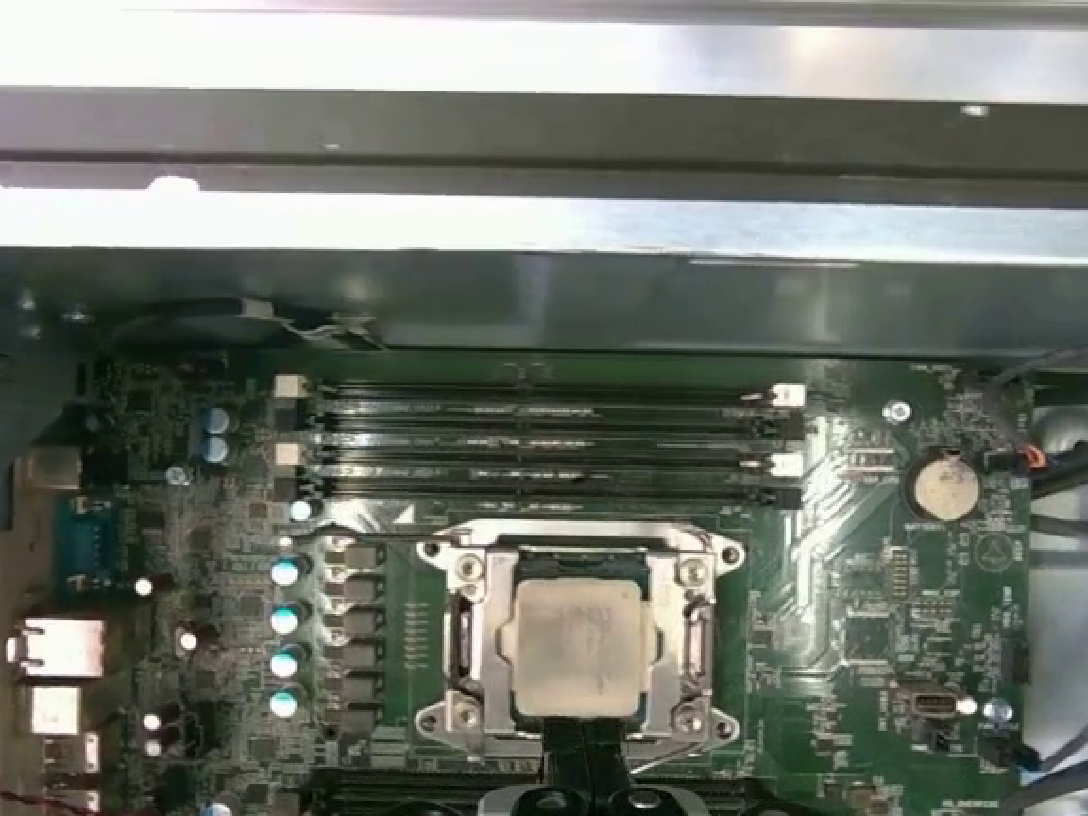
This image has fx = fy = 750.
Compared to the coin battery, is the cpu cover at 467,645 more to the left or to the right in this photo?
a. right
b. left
b. left
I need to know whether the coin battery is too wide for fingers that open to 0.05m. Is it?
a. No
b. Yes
a. No
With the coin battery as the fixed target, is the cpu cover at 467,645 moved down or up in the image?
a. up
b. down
a. up
